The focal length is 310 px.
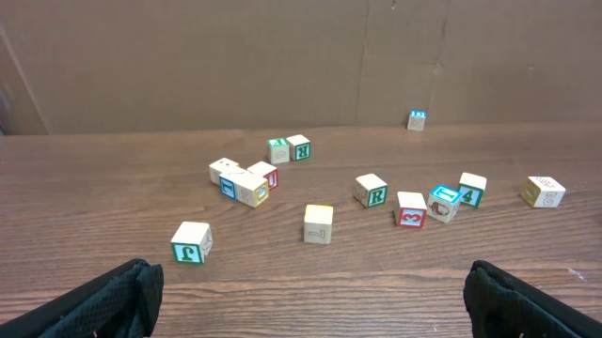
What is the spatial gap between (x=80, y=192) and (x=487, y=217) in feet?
1.775

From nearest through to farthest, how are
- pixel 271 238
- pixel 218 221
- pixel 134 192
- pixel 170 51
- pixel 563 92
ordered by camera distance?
pixel 271 238
pixel 218 221
pixel 134 192
pixel 170 51
pixel 563 92

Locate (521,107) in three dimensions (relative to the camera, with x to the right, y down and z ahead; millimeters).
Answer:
(458, -131, 631)

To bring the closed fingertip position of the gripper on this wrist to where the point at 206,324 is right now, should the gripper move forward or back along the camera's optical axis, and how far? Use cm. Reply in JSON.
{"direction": "forward", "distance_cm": 16.1}

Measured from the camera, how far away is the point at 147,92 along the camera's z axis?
0.601 meters

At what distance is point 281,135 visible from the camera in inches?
23.27

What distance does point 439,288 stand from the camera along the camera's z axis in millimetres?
288

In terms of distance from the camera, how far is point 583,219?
1.229 ft

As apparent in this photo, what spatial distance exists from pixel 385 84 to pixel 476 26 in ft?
0.611

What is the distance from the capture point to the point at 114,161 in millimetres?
499

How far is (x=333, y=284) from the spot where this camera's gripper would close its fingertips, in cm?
21.4

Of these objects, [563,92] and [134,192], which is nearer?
[134,192]

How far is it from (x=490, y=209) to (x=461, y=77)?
1.039ft

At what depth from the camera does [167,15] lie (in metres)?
0.531

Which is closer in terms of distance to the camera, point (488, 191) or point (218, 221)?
point (218, 221)

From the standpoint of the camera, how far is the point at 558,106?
63.5 centimetres

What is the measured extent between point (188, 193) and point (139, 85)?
310 mm

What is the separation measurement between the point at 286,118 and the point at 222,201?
0.276 m

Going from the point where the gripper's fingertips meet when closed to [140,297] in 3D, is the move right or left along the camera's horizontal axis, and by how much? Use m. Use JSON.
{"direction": "left", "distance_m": 0.047}

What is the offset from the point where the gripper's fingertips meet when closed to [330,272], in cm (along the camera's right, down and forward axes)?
(3.0, 6.9, 20.9)

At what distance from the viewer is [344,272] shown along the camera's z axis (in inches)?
11.97

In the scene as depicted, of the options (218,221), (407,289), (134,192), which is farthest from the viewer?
(134,192)

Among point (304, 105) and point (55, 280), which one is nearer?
point (55, 280)

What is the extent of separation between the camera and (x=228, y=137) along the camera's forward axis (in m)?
0.577

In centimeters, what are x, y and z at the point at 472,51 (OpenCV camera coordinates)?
(32.1, -22.4, 56.9)

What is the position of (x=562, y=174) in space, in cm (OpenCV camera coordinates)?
(40.4, 0.6, 46.7)

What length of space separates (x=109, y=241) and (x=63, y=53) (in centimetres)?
44.1
